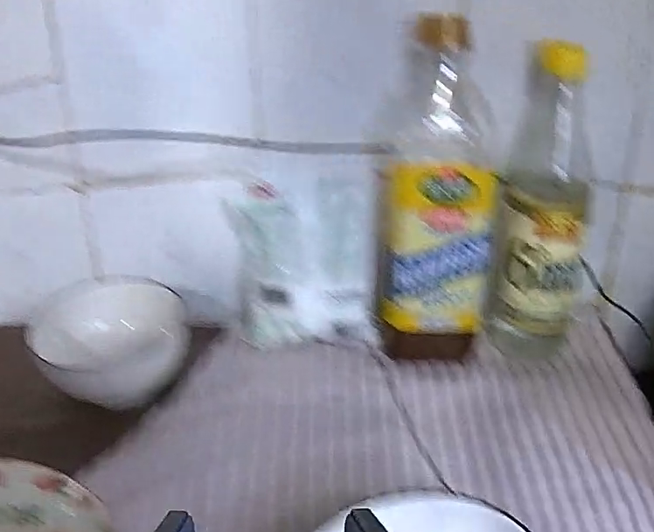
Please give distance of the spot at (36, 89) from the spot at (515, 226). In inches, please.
15.5 inches.

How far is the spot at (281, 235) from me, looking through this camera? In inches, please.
20.0 inches.

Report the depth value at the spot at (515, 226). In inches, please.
19.0 inches.

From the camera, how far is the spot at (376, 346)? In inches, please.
21.1 inches.

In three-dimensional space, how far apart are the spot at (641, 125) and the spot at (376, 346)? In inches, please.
11.9 inches.

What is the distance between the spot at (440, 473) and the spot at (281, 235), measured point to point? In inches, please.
8.6 inches.

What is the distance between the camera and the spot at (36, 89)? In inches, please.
18.9 inches.

